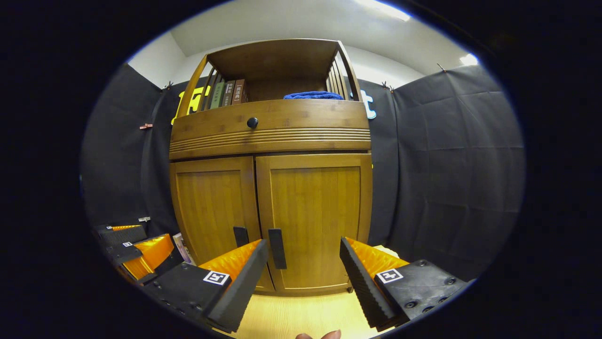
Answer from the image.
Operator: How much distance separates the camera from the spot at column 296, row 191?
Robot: roughly 317 millimeters
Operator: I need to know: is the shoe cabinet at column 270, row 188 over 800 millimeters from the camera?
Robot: no
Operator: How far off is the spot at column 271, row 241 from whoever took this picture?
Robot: roughly 293 millimeters
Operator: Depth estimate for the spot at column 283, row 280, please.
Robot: roughly 325 millimeters
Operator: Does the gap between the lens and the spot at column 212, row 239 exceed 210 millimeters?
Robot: yes
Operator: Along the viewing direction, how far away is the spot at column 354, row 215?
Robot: roughly 322 millimeters
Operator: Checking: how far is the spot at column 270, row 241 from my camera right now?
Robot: roughly 294 millimeters
